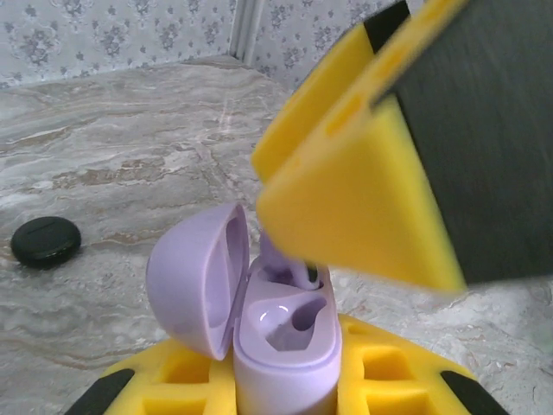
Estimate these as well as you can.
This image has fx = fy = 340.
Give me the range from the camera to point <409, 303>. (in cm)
About 35.8 centimetres.
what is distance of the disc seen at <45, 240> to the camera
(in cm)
That's 27.4 centimetres.
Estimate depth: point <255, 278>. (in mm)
79 millimetres.
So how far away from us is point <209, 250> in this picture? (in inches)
The depth is 2.4 inches.
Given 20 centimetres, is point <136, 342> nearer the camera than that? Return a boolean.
false
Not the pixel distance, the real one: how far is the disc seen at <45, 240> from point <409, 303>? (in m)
0.348 metres or so.
